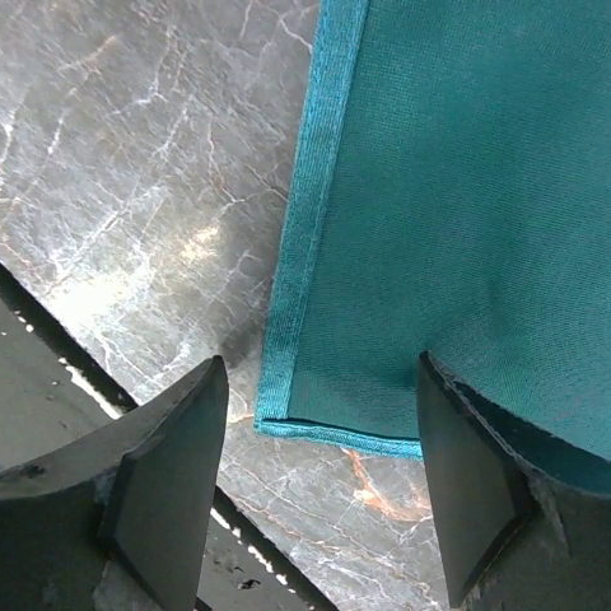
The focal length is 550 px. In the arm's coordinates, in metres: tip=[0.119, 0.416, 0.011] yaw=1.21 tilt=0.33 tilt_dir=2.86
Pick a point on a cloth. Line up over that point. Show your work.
Cloth: pixel (578, 217)
Where the gripper would land: (321, 362)
Error right in the image ≈ 0.059 m
Error up in the image ≈ 0.044 m
Image right, in the arm's axes = (cos(yaw), sin(yaw)) = (cos(1.21), sin(1.21)) = (0.353, 0.936)
Image up, in the arm's axes = (-sin(yaw), cos(yaw)) = (-0.936, 0.353)
Move = error right × image right + error up × image up = 0.059 × (0.353, 0.936) + 0.044 × (-0.936, 0.353) = (-0.020, 0.071) m
Target = tip + move = (0.119, 0.416) + (-0.020, 0.071) = (0.099, 0.487) m
Length of the move = √((-0.020)² + 0.071²) = 0.074 m
Lined up before moving (within 0.02 m)? 0.074 ≥ 0.02, so no
